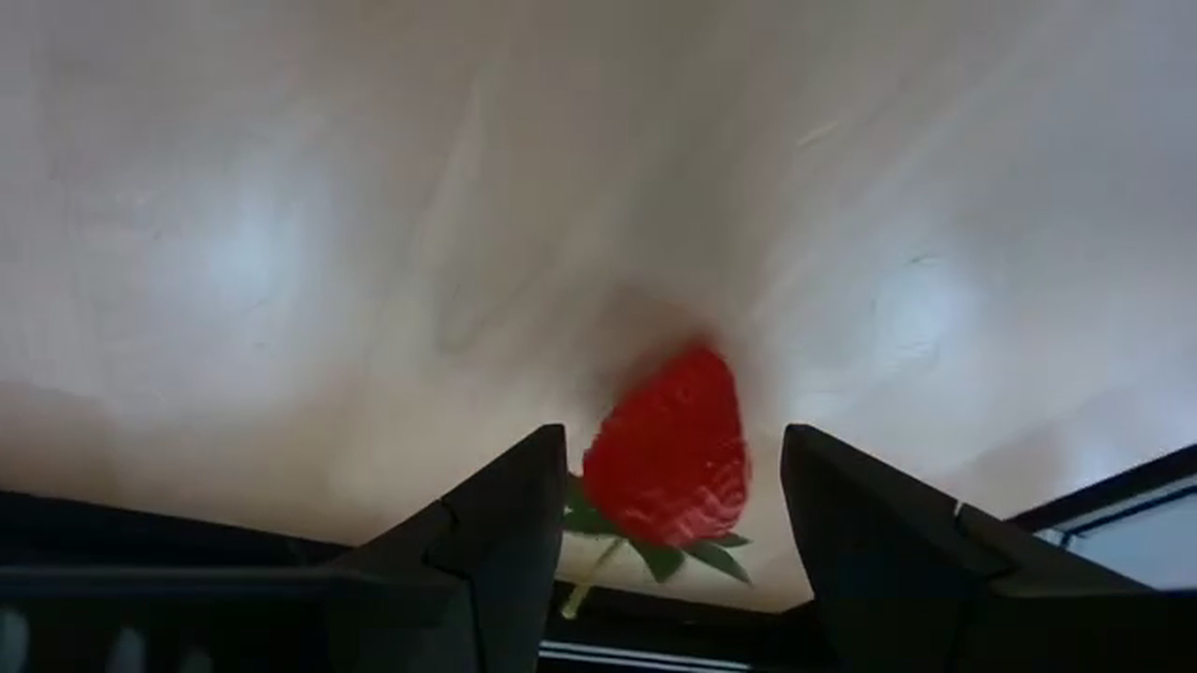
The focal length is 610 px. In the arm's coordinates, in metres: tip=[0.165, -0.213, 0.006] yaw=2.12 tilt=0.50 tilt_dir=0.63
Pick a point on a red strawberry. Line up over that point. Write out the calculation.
Red strawberry: at (668, 445)
Going straight down, the gripper lands at: (657, 432)
Offset right in the image ≈ 0.002 m
Offset up in the image ≈ -0.004 m
Image right, in the arm's axes = (cos(yaw), sin(yaw)) = (cos(2.12), sin(2.12)) = (-0.522, 0.853)
Image up, in the arm's axes = (-sin(yaw), cos(yaw)) = (-0.853, -0.522)
Move = offset right × image right + offset up × image up = 0.002 × (-0.522, 0.853) + (-0.004) × (-0.853, -0.522) = (0.002, 0.004) m
New position = tip + move = (0.165, -0.213) + (0.002, 0.004) = (0.167, -0.209) m
Distance to move = √(0.002² + 0.004²) = 0.004 m
Lined up before the move (within 0.02 m)? 0.004 < 0.02, so yes
